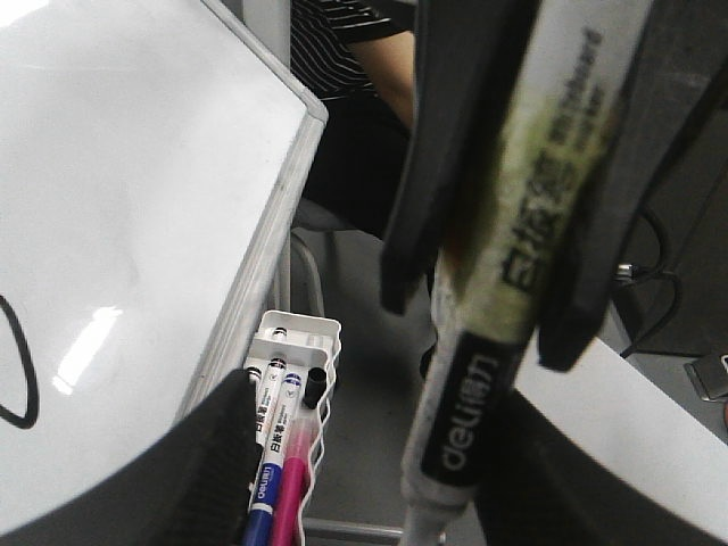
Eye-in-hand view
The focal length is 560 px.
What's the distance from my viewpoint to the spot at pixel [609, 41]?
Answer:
about 0.079 metres
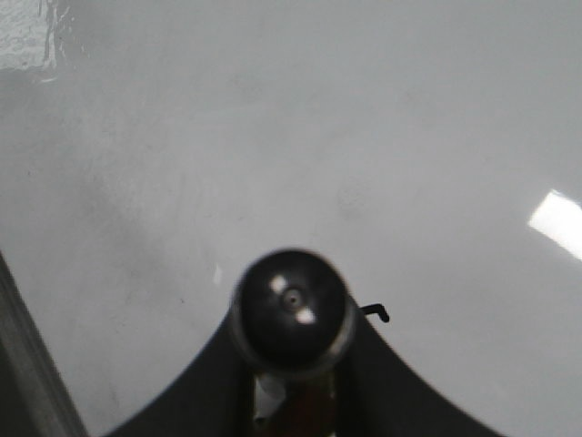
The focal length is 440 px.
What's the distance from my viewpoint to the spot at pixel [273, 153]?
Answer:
about 0.233 metres
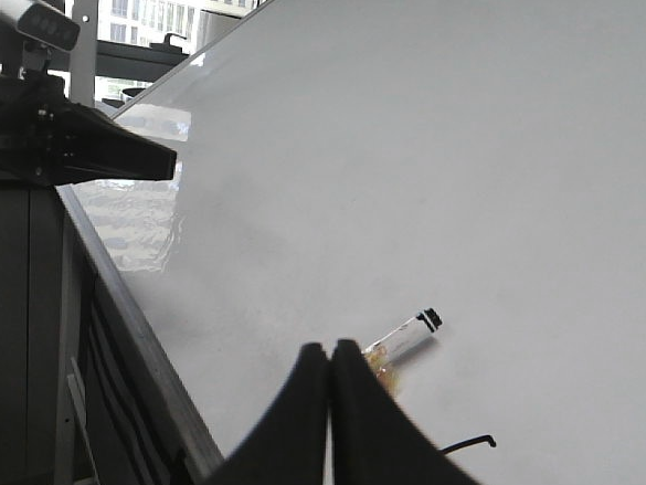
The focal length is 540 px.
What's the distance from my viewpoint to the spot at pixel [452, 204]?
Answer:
about 0.435 metres
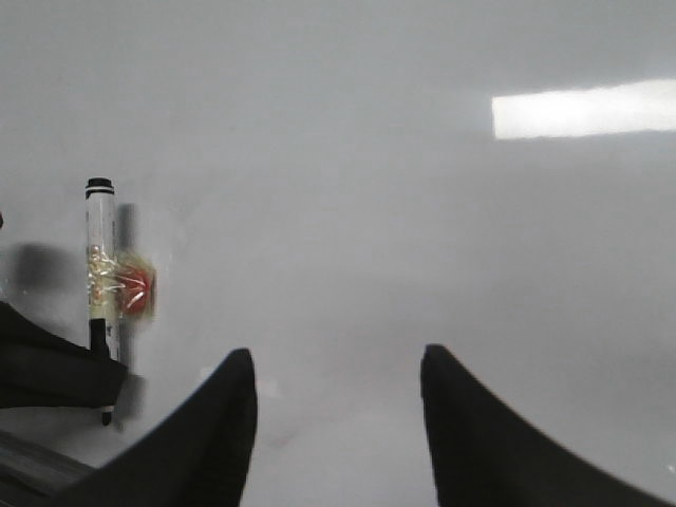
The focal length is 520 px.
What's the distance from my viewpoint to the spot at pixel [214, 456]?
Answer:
about 0.081 metres
